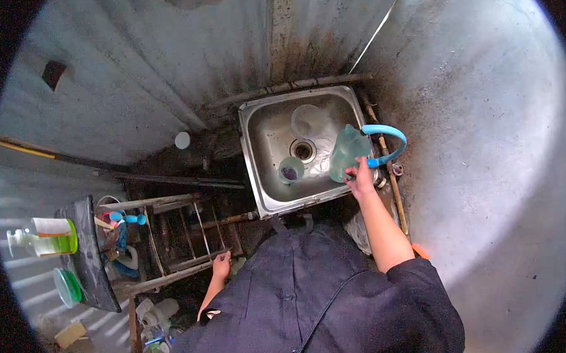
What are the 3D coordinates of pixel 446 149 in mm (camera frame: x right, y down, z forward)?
(488, -81, 432)

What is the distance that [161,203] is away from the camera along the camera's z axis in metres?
0.636

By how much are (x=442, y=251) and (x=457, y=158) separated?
34.6 cm

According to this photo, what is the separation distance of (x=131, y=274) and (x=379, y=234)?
2.519 ft

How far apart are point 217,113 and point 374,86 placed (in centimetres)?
70.7

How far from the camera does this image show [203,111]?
0.828 meters

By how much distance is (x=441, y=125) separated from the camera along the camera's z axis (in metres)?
0.430

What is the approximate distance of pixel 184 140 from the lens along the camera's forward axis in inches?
36.60

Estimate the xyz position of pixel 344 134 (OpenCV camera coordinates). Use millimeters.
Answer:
(194, -136, 593)

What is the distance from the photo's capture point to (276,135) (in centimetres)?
79.3

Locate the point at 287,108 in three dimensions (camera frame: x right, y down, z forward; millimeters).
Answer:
(15, -276, 757)

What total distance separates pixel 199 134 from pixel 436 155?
3.404 ft

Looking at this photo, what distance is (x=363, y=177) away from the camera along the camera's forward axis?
1.611 ft

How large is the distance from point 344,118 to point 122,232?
918 mm

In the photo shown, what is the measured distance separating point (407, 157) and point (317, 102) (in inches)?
16.43

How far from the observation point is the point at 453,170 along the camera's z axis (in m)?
0.415

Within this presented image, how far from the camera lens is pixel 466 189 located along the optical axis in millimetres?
370

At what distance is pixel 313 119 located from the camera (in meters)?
0.768
